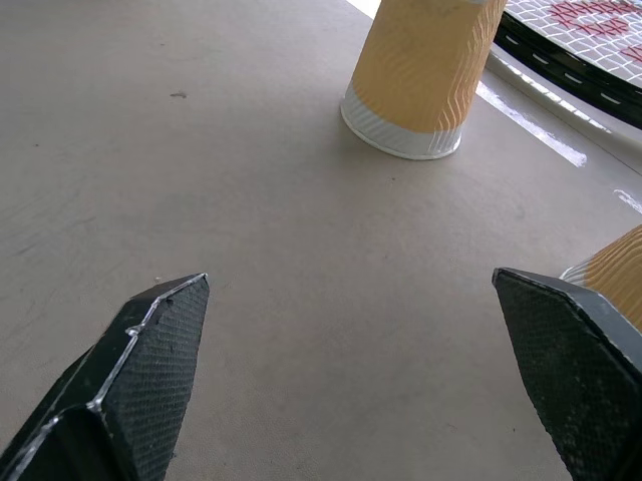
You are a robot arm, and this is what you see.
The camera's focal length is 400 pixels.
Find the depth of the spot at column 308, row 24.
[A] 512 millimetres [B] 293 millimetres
[B] 293 millimetres

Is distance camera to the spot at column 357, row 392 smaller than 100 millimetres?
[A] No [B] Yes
[A] No

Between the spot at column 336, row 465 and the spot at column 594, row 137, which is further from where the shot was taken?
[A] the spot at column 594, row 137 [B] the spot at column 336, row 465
[A] the spot at column 594, row 137

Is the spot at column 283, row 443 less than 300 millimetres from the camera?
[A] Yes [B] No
[A] Yes

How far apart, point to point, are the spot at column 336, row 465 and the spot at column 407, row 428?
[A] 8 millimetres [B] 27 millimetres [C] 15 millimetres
[B] 27 millimetres

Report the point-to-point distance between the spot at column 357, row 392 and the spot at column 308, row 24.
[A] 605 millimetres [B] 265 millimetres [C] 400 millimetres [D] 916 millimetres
[B] 265 millimetres

